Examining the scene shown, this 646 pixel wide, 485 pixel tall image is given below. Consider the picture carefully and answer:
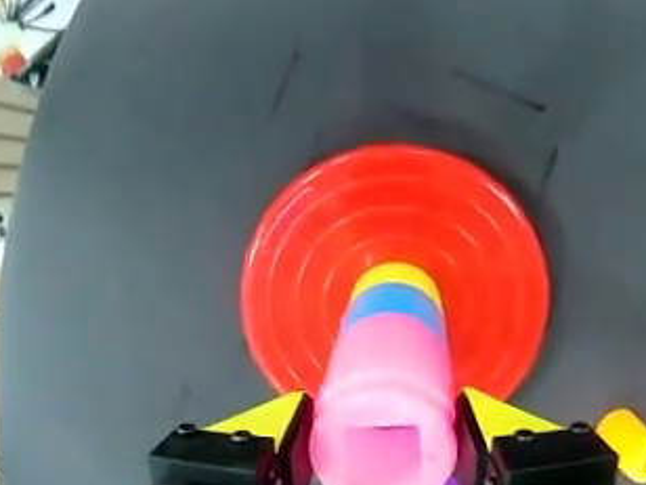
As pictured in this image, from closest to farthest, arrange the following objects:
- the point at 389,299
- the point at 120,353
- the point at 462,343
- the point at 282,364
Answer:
the point at 389,299
the point at 462,343
the point at 282,364
the point at 120,353

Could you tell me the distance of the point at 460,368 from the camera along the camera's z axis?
21.7 cm

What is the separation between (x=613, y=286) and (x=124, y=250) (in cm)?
30.7

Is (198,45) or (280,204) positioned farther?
(198,45)

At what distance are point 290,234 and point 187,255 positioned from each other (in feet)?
0.256

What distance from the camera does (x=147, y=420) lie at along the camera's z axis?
288 mm

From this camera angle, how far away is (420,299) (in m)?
0.170

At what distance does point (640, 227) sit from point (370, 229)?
0.162m

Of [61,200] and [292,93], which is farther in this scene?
[61,200]

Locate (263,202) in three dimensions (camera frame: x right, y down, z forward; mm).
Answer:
(-34, -23, 253)

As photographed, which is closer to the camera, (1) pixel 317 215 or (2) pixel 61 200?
(1) pixel 317 215

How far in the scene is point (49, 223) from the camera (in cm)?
28.5

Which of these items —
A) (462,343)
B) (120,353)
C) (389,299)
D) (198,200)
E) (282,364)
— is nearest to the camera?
(389,299)

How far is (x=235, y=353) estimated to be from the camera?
267 millimetres

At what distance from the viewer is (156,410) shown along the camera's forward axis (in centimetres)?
28.5

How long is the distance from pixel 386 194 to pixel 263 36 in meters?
0.122

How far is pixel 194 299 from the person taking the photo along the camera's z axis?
10.55 inches

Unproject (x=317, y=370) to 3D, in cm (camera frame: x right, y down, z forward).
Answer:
(-0.4, 6.8, 23.2)

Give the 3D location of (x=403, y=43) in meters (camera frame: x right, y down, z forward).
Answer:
(0.042, -0.112, 0.228)

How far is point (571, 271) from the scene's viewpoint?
0.224 m

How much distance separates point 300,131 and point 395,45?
0.236 ft

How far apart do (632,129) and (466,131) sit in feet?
0.338

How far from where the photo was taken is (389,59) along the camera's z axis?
0.756 feet
